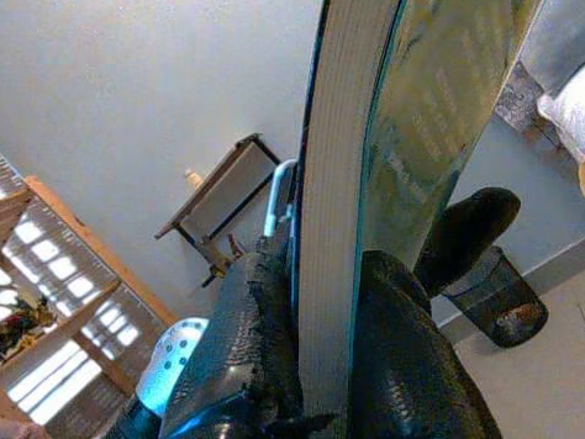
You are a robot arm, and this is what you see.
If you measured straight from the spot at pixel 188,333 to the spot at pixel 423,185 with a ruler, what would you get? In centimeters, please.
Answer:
23.0
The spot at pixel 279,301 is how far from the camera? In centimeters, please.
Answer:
7.0
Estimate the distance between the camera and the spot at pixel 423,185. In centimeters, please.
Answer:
12.9
